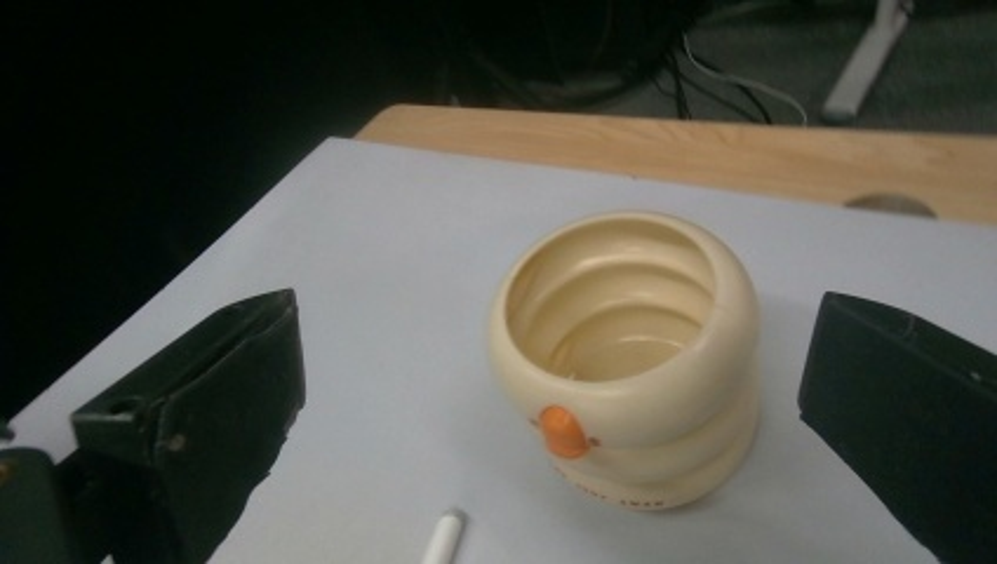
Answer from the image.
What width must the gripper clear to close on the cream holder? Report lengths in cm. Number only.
9.2
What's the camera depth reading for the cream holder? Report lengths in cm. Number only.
23.7
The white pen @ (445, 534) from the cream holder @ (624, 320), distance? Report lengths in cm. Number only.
13.3
